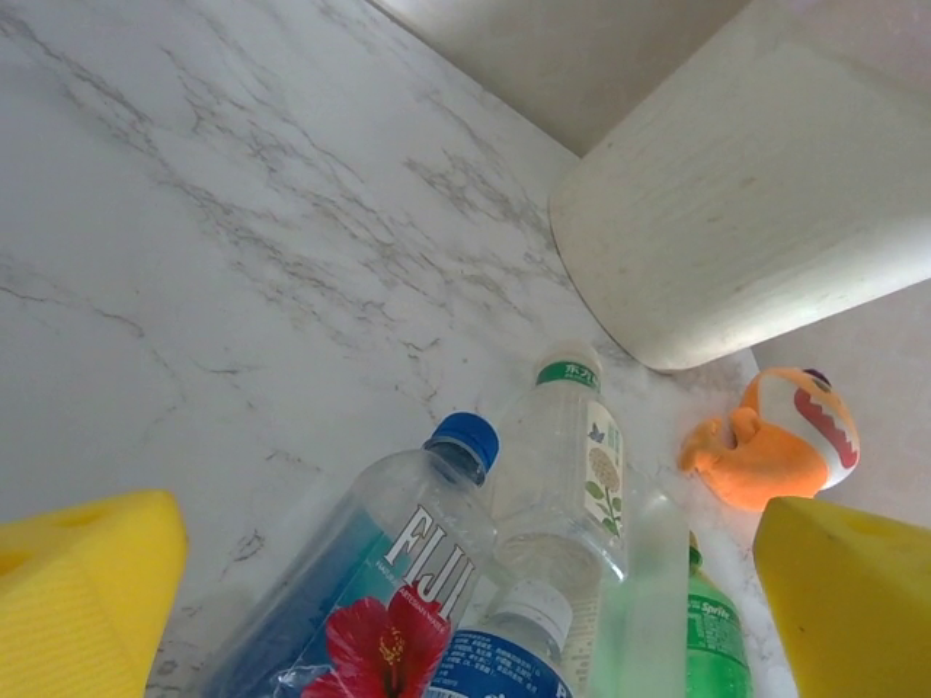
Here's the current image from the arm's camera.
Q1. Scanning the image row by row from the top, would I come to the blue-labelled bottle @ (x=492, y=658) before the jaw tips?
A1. No.

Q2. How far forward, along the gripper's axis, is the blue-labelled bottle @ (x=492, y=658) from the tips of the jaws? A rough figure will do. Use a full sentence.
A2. Looking down the gripper's axis, the fingertips are behind the blue-labelled bottle @ (x=492, y=658) by 5 centimetres.

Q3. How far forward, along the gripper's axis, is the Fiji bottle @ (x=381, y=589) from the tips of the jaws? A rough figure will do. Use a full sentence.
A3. Looking down the gripper's axis, the fingertips are behind the Fiji bottle @ (x=381, y=589) by 5 centimetres.

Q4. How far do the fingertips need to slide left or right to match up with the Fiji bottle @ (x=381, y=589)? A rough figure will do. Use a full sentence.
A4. The left/right gap between the gripper fingers and the Fiji bottle @ (x=381, y=589) measures 3 centimetres left.

